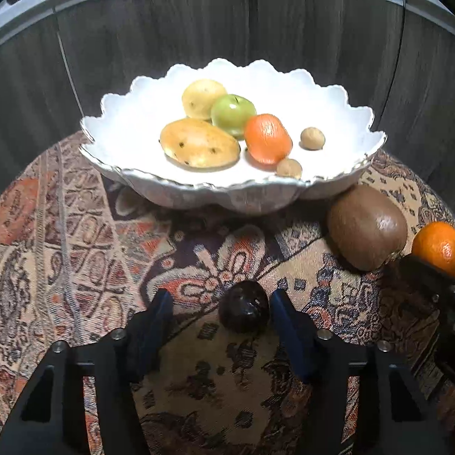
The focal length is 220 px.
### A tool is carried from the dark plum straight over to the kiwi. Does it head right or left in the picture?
right

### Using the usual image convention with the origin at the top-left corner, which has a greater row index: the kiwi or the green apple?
the kiwi

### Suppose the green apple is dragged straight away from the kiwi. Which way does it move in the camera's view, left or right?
left

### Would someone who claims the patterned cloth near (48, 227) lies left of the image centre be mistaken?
no

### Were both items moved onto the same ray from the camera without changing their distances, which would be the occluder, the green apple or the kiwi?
the kiwi

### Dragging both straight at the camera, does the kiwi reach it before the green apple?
yes

